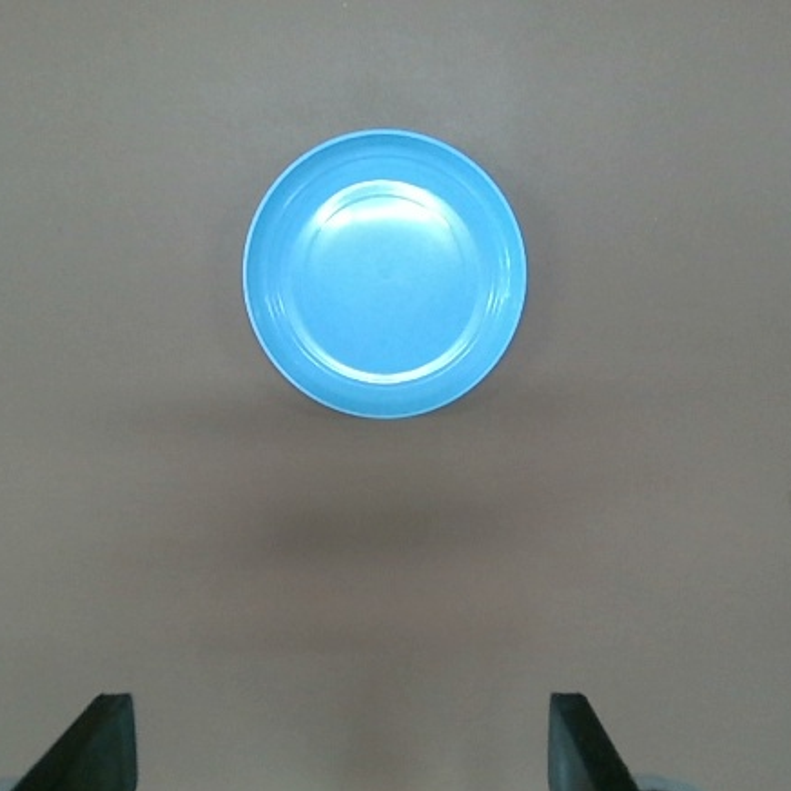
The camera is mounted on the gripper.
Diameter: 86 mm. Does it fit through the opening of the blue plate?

yes

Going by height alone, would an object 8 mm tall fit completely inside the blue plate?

yes

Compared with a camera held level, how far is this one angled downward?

78°

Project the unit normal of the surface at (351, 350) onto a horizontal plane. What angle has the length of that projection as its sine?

2°

